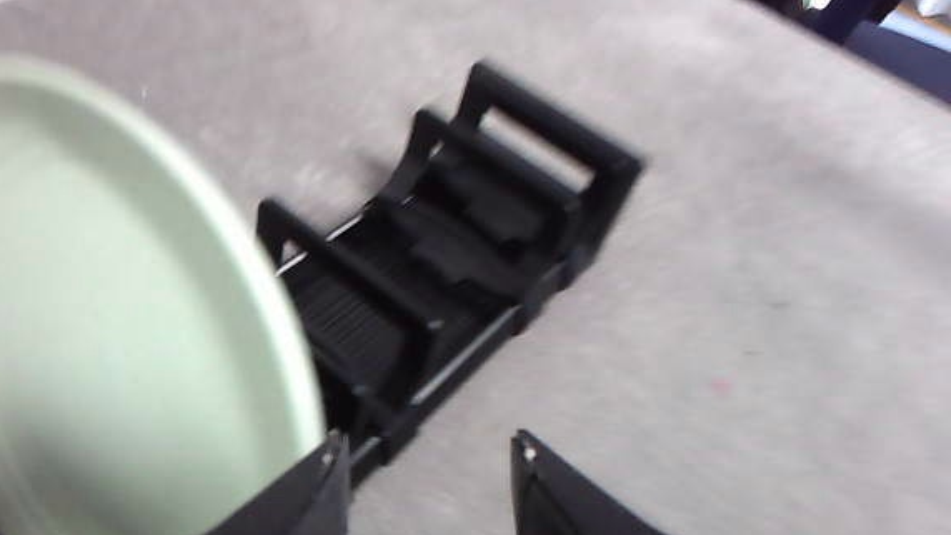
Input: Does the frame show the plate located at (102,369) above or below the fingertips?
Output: above
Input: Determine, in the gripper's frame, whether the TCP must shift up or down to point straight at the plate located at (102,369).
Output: down
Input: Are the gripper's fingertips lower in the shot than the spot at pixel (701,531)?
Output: no
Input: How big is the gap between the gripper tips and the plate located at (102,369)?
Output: 0.162 m
